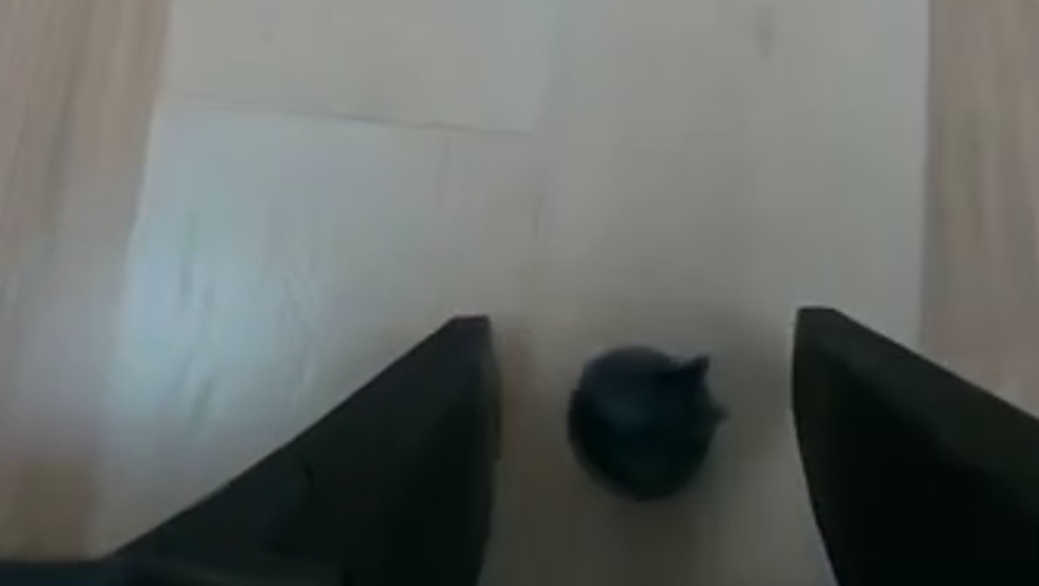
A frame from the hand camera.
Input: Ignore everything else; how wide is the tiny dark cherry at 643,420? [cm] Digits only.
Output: 1.6
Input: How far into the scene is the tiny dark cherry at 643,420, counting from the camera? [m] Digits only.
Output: 0.104
